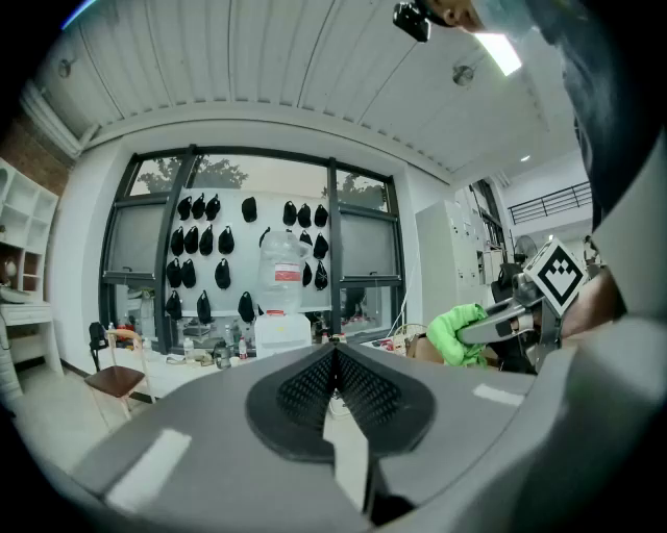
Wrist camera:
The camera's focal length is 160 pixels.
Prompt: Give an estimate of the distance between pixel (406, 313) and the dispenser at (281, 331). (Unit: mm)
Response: Approximately 1564 mm.

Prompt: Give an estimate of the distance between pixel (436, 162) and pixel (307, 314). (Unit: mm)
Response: Approximately 3007 mm.

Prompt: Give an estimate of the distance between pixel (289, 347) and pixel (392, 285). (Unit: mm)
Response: Approximately 1449 mm.

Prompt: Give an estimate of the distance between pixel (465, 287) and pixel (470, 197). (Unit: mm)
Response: Approximately 2838 mm.

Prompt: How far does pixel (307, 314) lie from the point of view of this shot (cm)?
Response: Approximately 157.2 cm.

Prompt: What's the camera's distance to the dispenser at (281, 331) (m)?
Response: Approximately 0.769 m.

